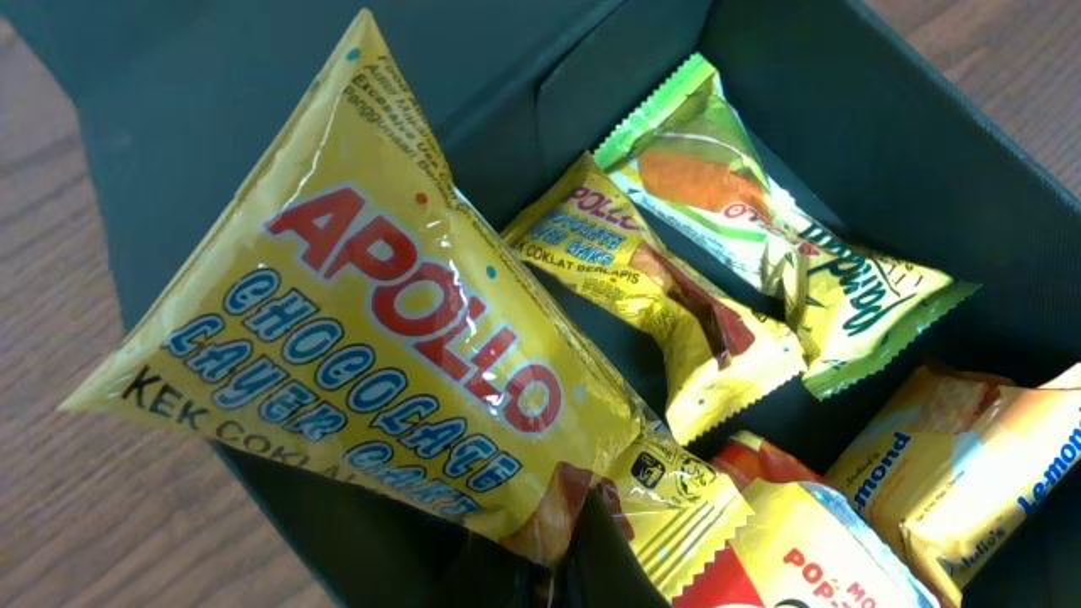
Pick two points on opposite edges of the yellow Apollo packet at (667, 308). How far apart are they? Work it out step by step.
Physical size ≈ 9.7 cm
Edge pixels: (558, 182), (749, 403)
Size in the image = sqrt((749 - 558)^2 + (403 - 182)^2) = 292 px
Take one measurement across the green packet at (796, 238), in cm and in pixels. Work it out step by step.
Physical size ≈ 11.9 cm
Edge pixels: (653, 91), (902, 347)
Size in the image = sqrt((902 - 653)^2 + (347 - 91)^2) = 357 px
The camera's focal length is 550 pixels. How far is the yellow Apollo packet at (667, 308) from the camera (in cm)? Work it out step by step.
Distance from the camera = focal length * physical size / size in the image = 550 * 9.7 / 292 = 18.3 cm
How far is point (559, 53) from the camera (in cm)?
13.9
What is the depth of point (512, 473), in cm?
7.1
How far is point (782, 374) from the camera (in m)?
0.173
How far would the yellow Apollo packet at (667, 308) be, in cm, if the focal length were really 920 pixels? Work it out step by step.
Distance from the camera = focal length * physical size / size in the image = 920 * 9.7 / 292 = 30.6 cm
